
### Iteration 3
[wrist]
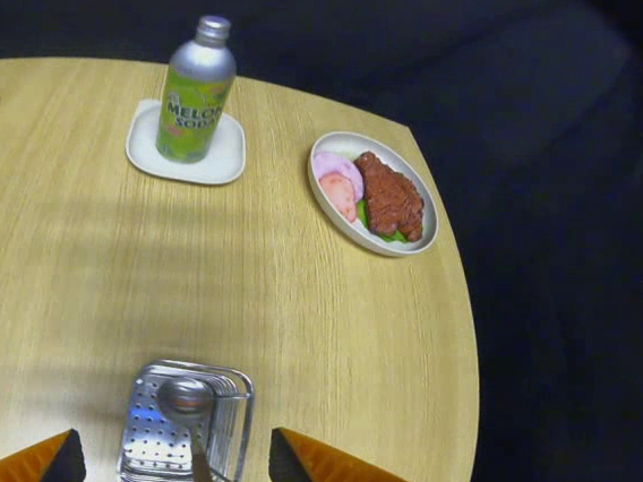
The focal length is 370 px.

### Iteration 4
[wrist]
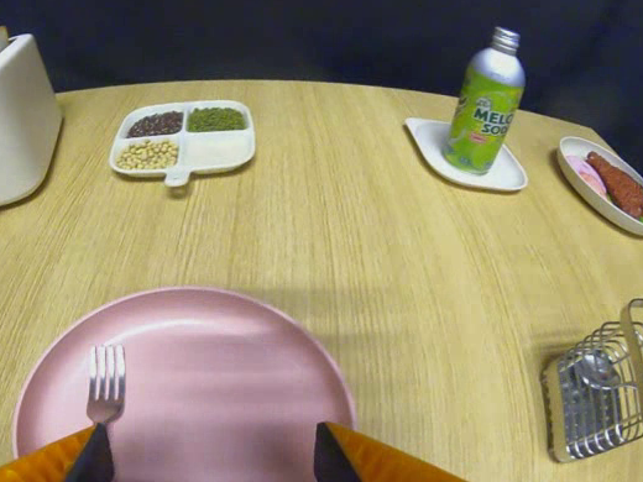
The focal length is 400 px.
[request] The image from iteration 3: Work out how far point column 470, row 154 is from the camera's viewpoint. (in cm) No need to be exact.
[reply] 79 cm.
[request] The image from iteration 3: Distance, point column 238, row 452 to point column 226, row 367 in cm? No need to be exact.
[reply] 9 cm.
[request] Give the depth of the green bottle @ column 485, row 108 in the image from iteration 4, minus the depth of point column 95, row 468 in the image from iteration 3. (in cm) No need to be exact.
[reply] 18 cm.
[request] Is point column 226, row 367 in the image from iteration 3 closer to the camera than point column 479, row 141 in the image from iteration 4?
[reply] Yes.
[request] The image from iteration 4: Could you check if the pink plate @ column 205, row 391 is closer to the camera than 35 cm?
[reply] Yes.
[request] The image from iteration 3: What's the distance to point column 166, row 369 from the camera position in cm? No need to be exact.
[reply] 26 cm.
